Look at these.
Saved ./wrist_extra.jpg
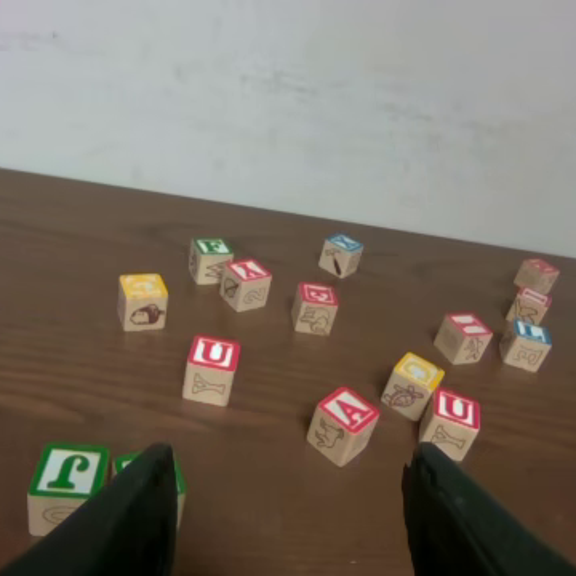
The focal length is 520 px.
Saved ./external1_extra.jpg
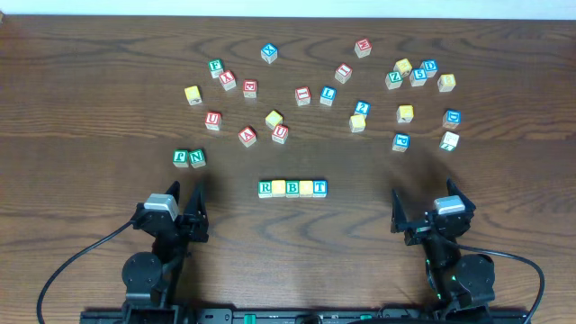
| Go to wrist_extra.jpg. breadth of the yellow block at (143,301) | 3.4 cm |
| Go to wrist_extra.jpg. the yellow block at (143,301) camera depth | 37.4 cm |
